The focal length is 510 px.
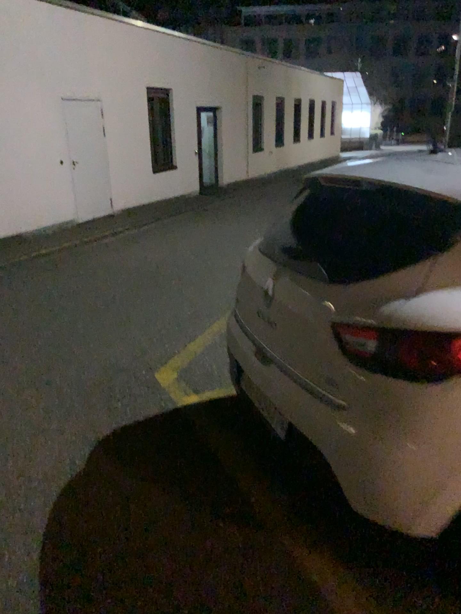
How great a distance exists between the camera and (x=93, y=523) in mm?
2127

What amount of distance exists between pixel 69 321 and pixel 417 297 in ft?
12.5

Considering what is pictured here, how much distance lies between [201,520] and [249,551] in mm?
268

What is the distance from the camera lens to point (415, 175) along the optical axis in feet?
6.11

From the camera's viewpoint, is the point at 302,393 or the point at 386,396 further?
the point at 302,393

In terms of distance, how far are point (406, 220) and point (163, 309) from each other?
11.3 ft

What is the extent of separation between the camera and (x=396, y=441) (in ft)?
4.62

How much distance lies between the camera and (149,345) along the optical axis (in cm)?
401

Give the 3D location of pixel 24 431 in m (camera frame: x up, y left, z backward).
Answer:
(-0.74, 1.15, -2.86)

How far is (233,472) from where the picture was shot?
2.42 metres

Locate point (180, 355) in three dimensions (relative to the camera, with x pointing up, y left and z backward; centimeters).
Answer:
(-41, 37, -378)

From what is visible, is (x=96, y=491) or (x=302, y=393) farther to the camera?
(x=96, y=491)

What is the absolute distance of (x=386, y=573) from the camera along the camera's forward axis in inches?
71.0

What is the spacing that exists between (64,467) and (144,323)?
6.85 feet

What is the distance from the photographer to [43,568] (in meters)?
1.90

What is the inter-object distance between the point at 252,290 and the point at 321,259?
1.76 feet

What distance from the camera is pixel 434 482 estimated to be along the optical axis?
4.44 ft

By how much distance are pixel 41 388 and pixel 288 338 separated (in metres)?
2.16

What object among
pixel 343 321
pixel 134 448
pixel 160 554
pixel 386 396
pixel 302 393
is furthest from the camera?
pixel 134 448

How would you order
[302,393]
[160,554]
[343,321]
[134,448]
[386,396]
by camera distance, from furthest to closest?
[134,448], [160,554], [302,393], [343,321], [386,396]

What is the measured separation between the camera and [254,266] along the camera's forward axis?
2232 mm

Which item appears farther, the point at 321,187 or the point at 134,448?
the point at 134,448

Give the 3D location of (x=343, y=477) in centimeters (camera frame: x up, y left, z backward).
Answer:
(-54, -35, -155)
